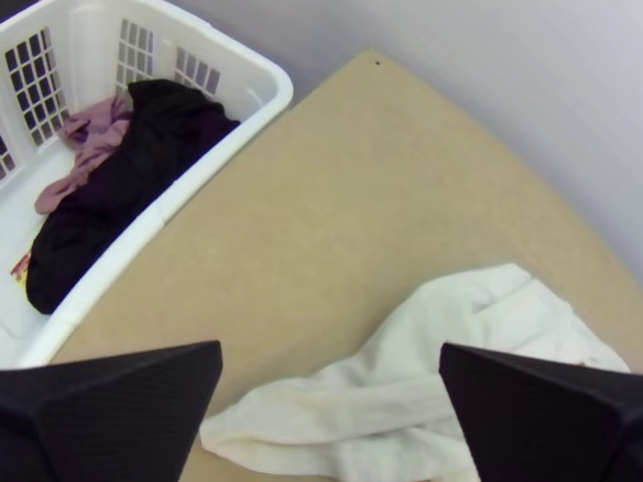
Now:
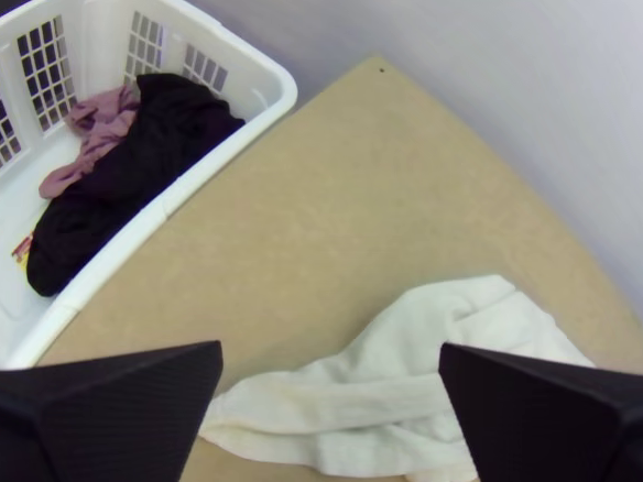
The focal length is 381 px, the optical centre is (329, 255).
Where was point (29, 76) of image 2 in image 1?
[19, 91]
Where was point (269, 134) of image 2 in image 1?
[265, 133]
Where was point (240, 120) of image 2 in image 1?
[235, 121]
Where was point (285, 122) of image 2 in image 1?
[282, 120]
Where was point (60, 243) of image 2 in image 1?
[57, 258]
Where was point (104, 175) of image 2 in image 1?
[98, 185]
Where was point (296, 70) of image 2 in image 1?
[291, 67]
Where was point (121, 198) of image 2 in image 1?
[118, 208]
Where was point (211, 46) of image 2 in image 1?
[203, 49]
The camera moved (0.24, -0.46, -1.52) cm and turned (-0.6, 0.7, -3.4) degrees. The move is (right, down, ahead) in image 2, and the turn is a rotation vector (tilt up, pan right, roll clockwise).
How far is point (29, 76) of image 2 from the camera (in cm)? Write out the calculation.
Match in image 1: (19, 91)
Lens distortion: too large to triangulate
Depth by eye ≈ 38.4 cm
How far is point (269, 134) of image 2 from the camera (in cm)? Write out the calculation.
Match in image 1: (265, 133)
Lens distortion: too large to triangulate
Depth by eye ≈ 34.4 cm
